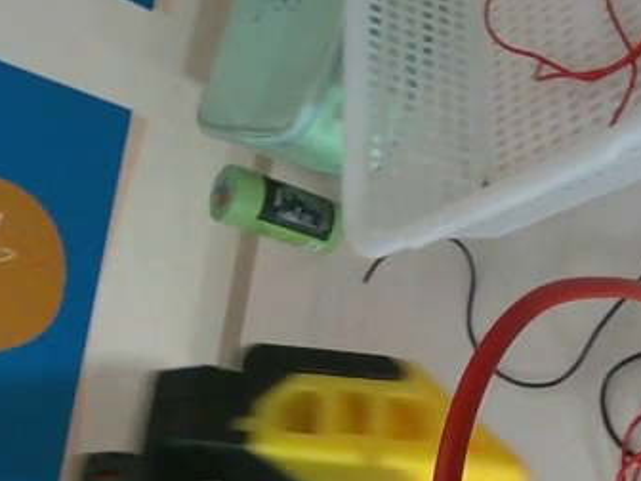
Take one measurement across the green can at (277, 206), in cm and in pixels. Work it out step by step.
Actual span: about 4.5 cm
Opposite edges: (268, 235), (285, 185)
Span in the image = sqrt((285 - 268)^2 + (235 - 185)^2) = 53 px
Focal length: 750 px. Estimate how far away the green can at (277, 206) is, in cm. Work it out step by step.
Distance from the camera = focal length * actual span / span in the image = 750 * 4.5 / 53 = 63.7 cm
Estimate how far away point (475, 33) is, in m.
0.561
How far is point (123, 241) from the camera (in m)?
0.762
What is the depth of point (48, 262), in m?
0.715
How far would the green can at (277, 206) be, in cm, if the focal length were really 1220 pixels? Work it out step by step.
Distance from the camera = focal length * actual span / span in the image = 1220 * 4.5 / 53 = 103.6 cm
